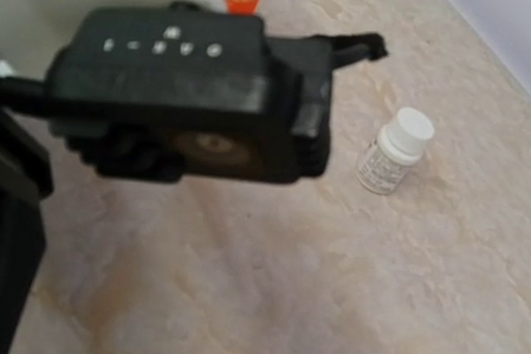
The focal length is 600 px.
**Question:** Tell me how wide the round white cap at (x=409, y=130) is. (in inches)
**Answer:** 1.1 inches

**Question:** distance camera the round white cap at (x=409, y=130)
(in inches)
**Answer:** 15.2 inches

